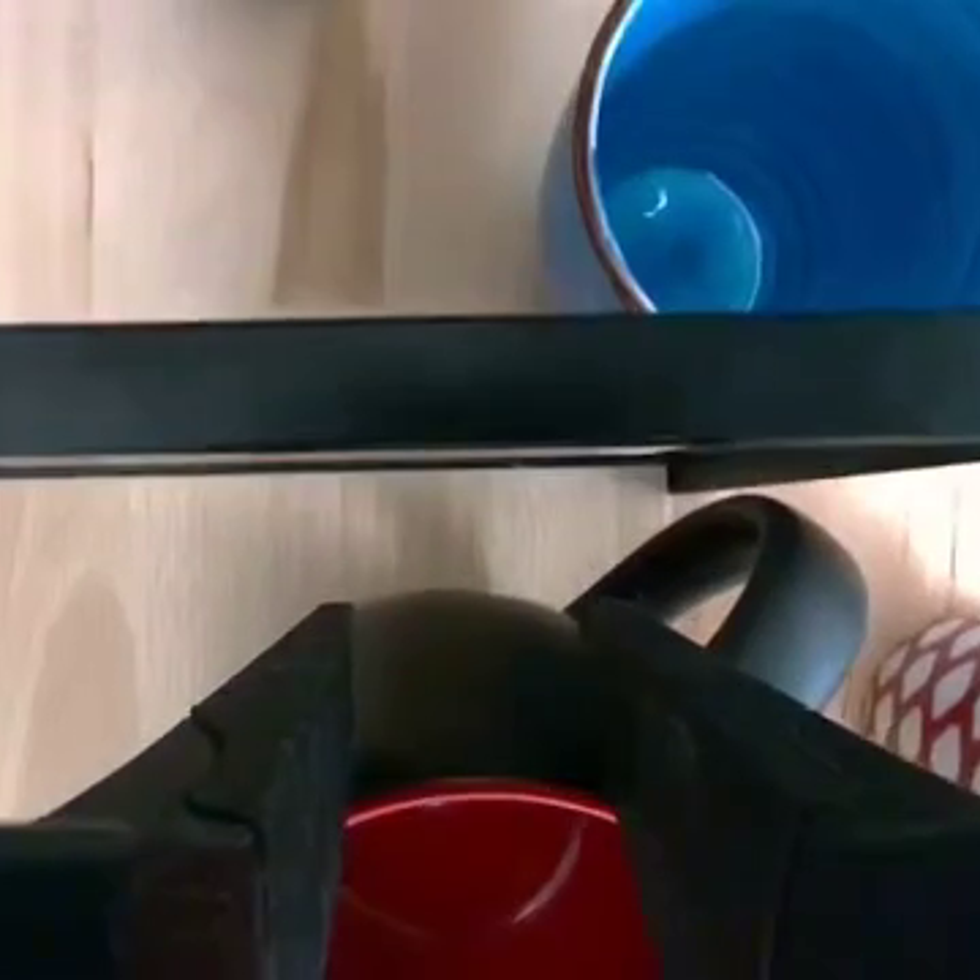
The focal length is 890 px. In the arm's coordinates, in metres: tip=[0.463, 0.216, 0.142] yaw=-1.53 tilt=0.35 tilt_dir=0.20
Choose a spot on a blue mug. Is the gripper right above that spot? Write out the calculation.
Blue mug: pixel (826, 151)
Where the gripper would land: (466, 565)
Error right in the image ≈ 0.080 m
Error up in the image ≈ 0.095 m
Image right, in the arm's axes = (cos(yaw), sin(yaw)) = (cos(-1.53), sin(-1.53)) = (0.041, -0.999)
Image up, in the arm's axes = (-sin(yaw), cos(yaw)) = (0.999, 0.041)
Move = error right · image right + error up · image up = 0.080 · (0.041, -0.999) + 0.095 · (0.999, 0.041) = (0.098, -0.076) m
New position = tip + move = (0.463, 0.216) + (0.098, -0.076) = (0.561, 0.140) m
Distance to move = √(0.098² + (-0.076)²) = 0.124 m
Lined up (within 0.02 m)? 0.124 ≥ 0.02, so no
